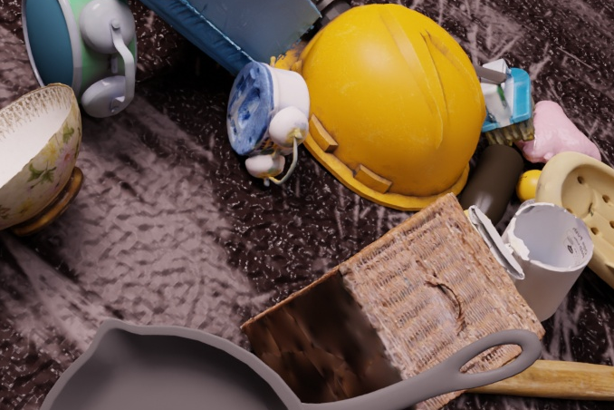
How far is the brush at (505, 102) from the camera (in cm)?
92.3
